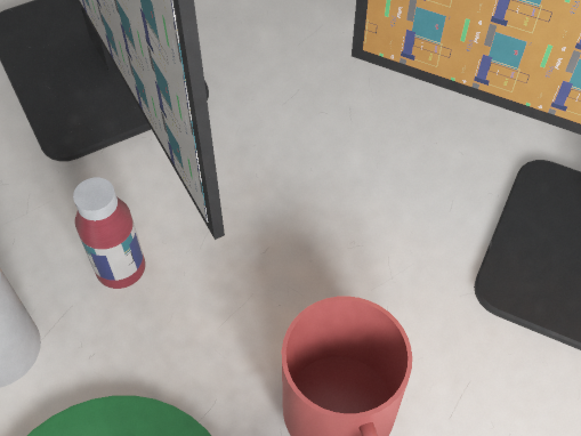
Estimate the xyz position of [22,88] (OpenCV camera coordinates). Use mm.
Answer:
(-262, -127, 764)

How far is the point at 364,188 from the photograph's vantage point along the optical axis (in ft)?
2.333

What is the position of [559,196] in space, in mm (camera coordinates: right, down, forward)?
(239, -19, 694)

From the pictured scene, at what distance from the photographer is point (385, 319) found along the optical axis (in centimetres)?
53.6

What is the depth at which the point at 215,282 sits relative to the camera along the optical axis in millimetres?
658

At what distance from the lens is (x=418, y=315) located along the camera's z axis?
2.105ft

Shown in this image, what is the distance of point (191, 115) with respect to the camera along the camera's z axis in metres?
0.461

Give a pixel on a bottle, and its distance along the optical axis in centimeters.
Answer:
[107,234], 59.0 centimeters

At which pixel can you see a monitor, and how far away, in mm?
(137, 35), 508 mm

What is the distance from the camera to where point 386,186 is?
0.713 meters

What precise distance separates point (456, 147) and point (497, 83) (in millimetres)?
186

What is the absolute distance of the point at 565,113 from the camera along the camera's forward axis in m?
0.547

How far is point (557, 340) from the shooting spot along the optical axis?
627mm
